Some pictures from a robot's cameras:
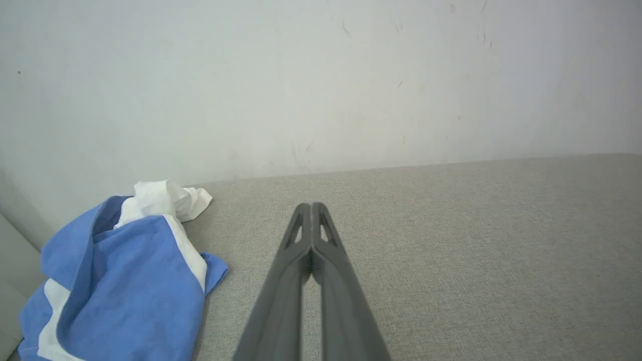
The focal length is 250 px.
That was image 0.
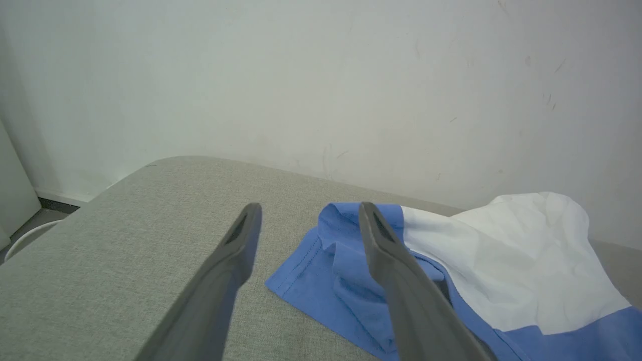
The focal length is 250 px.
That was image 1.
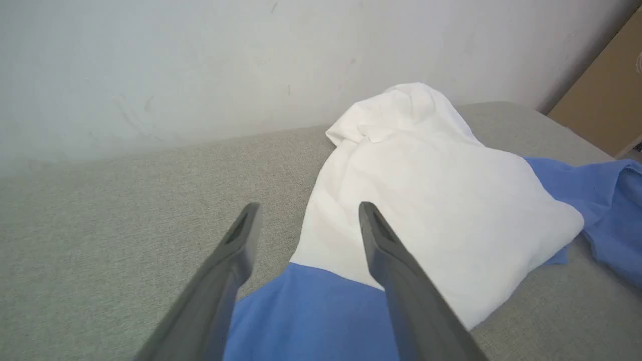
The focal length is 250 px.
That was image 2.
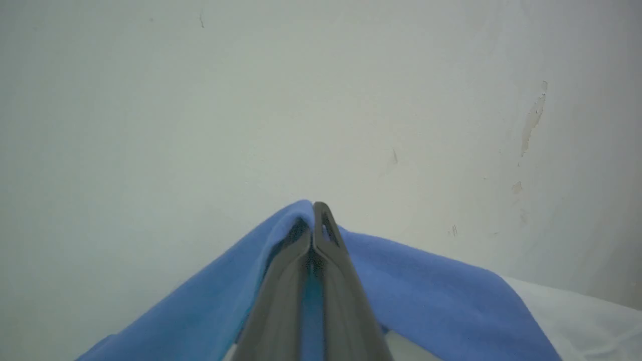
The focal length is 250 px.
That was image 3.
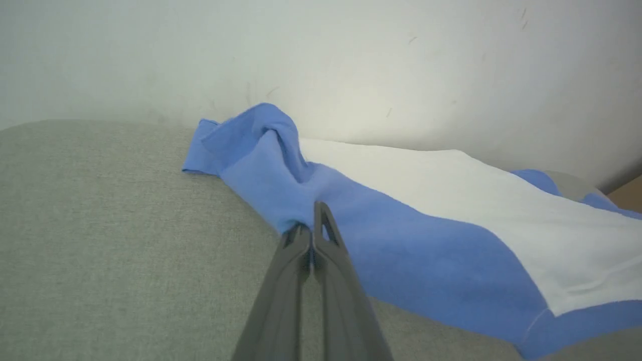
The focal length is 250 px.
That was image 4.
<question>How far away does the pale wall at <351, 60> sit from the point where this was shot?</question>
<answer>roughly 15.1 in</answer>
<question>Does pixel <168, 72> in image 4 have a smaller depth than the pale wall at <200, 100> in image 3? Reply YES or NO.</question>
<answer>NO</answer>
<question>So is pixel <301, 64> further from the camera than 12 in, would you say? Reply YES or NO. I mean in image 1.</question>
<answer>YES</answer>
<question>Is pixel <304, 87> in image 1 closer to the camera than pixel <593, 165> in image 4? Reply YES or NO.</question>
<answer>YES</answer>
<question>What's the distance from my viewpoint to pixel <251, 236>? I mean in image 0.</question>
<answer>roughly 12.6 in</answer>
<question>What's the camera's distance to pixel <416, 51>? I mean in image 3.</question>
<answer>roughly 8.7 in</answer>
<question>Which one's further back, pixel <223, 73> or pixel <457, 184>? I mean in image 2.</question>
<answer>pixel <223, 73></answer>
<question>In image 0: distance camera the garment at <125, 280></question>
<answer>roughly 9.1 in</answer>
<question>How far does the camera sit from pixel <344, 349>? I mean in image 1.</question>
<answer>roughly 7.2 in</answer>
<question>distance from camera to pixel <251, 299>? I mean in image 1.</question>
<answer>roughly 8.1 in</answer>
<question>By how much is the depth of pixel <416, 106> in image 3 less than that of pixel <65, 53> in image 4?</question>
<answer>3.4 in</answer>
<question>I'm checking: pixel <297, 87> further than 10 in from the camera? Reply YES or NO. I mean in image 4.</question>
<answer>YES</answer>
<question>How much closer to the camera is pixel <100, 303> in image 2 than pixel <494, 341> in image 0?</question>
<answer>1.3 in</answer>
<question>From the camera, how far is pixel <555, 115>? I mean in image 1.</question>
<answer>roughly 18.7 in</answer>
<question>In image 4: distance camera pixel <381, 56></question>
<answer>roughly 15.1 in</answer>
